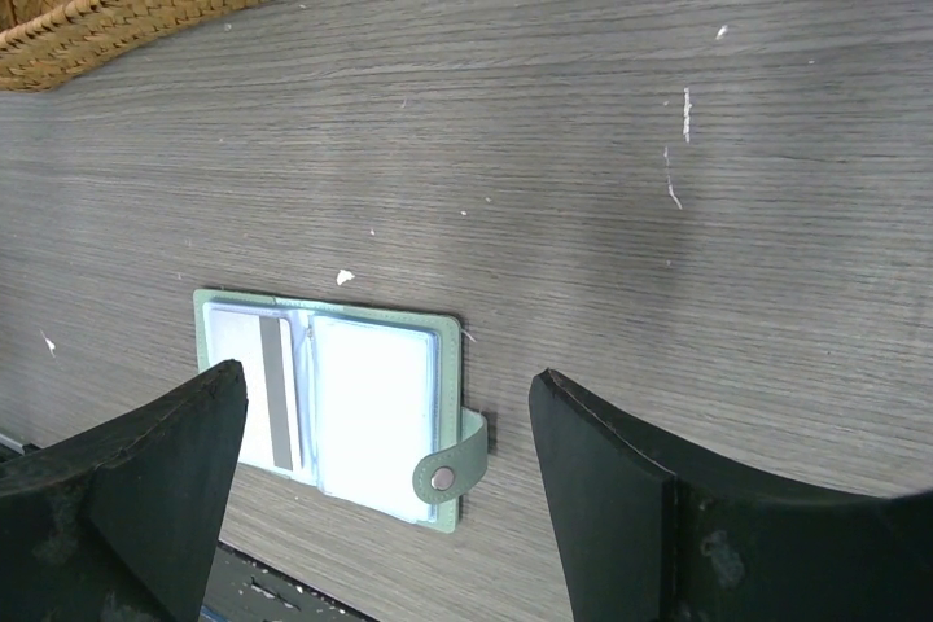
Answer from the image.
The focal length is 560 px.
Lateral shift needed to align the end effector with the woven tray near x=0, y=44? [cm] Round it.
18 cm to the left.
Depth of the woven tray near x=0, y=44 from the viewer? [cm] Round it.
26 cm.
